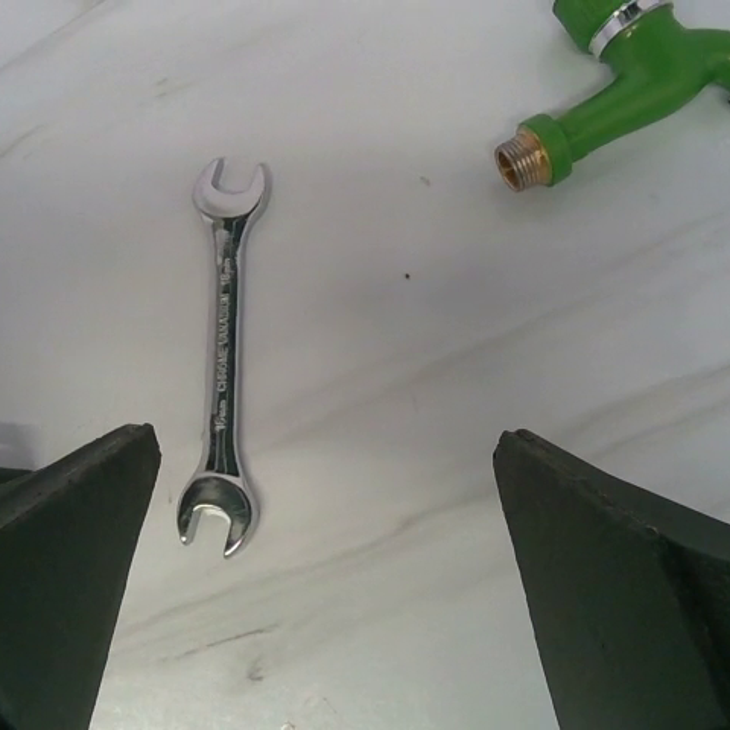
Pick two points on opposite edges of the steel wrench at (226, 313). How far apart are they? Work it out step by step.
Physical size ≈ 13.9 cm
Opposite edges: (216, 514), (233, 192)
Apparent size = √((233 − 216)² + (514 − 192)²) = 322 px
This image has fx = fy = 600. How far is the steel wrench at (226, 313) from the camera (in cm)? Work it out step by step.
Depth = focal length × physical size ÷ apparent size = 600 × 13.9 ÷ 322 = 25.9 cm
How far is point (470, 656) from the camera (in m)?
0.210
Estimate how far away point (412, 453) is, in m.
0.230
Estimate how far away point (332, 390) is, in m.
0.242
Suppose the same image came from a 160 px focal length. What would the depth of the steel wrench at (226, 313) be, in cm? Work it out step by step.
Depth = focal length × physical size ÷ apparent size = 160 × 13.9 ÷ 322 = 6.9 cm
